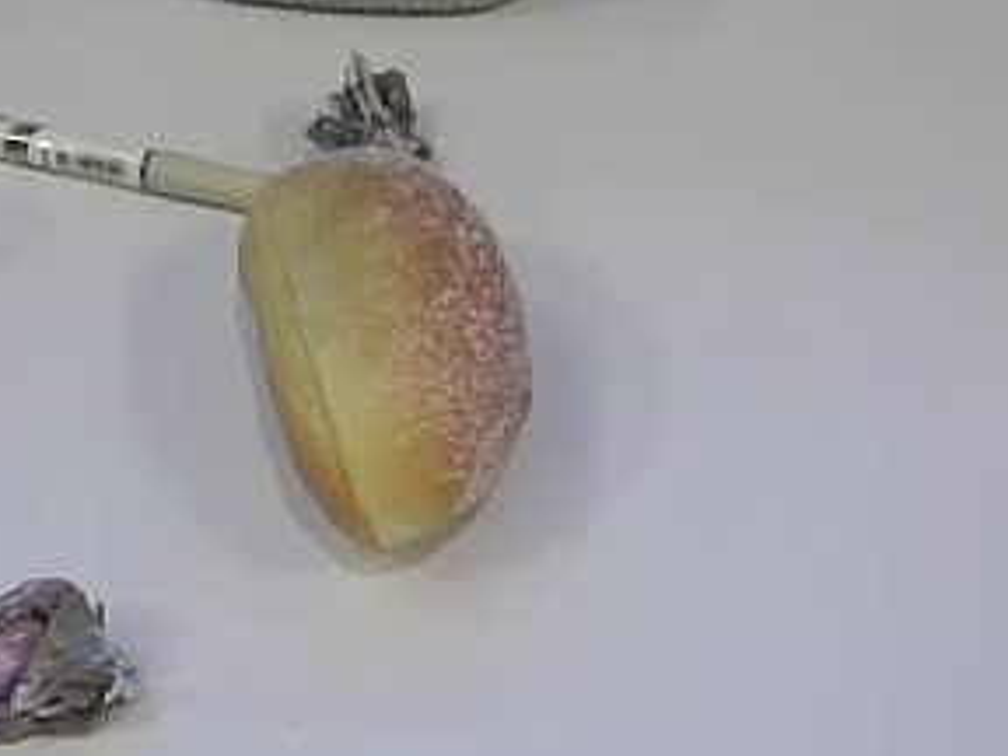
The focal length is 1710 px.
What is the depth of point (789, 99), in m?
0.52
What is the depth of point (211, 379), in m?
0.44
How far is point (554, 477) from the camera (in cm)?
42.3
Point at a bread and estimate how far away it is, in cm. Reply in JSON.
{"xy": [379, 285], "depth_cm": 37.9}
